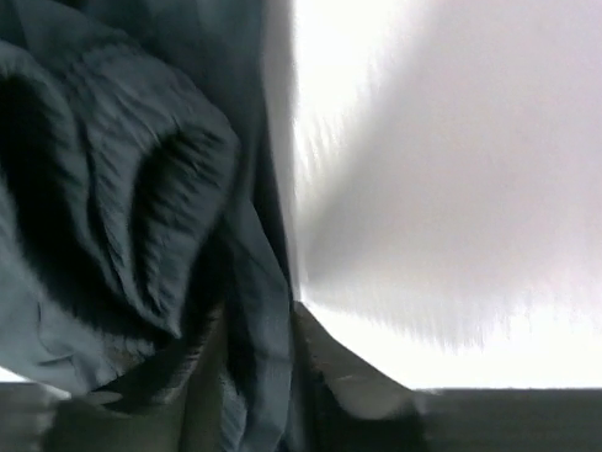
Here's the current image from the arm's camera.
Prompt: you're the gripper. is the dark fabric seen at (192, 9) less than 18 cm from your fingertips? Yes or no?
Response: yes

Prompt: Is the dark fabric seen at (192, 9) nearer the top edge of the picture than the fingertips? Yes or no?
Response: yes

